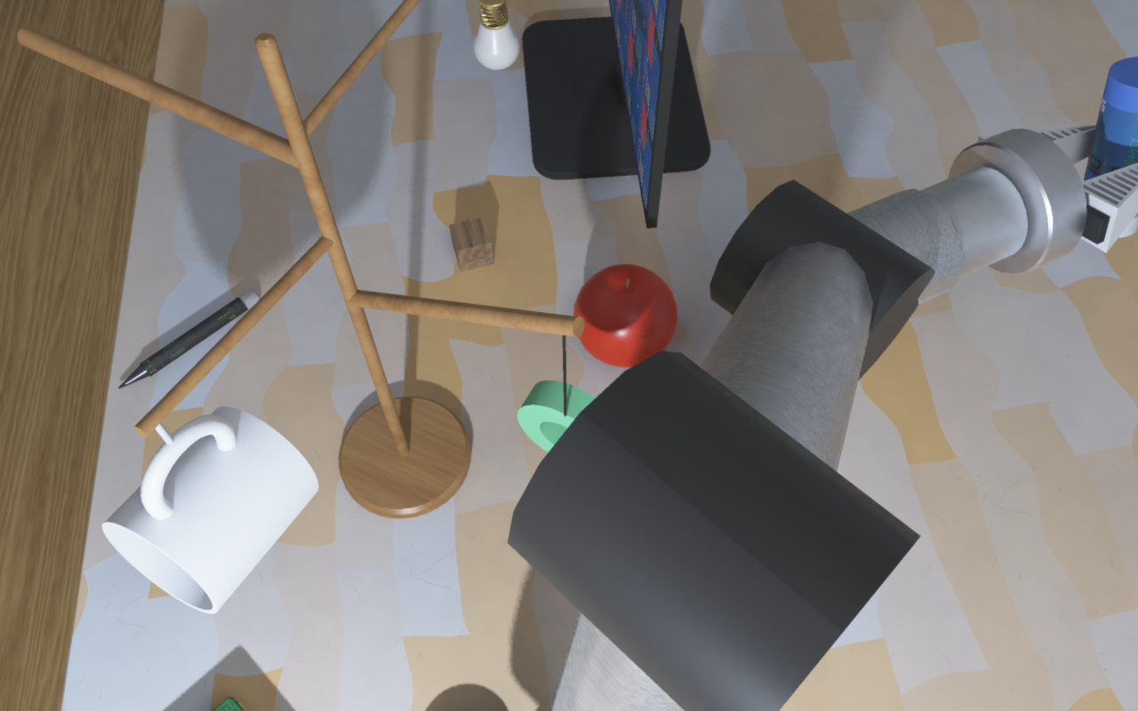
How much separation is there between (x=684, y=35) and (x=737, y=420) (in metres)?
0.806

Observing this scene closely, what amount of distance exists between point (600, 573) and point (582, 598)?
0.049ft

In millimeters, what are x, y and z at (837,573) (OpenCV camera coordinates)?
(67, 55, 239)

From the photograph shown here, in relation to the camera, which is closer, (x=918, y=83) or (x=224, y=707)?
(x=224, y=707)

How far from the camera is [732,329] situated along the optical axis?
0.390 metres

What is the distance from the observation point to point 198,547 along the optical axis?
0.471m

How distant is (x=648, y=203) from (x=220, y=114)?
13.39 inches

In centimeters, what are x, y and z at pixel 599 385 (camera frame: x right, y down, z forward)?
(2.5, 2.4, 77.9)

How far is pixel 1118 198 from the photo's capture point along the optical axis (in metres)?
0.524

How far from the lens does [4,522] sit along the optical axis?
1574 millimetres

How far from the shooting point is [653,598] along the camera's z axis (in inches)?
9.86

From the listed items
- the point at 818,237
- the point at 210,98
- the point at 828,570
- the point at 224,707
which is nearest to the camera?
the point at 828,570

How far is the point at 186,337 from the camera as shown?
2.592ft

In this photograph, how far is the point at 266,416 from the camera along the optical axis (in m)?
0.765

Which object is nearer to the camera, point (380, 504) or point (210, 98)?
point (380, 504)

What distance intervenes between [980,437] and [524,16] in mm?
628

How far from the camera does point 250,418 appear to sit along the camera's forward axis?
50.9cm

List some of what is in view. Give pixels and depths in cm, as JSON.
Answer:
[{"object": "bulb", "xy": [495, 36], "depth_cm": 57.0}, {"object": "marker", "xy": [193, 337], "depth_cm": 79.2}]
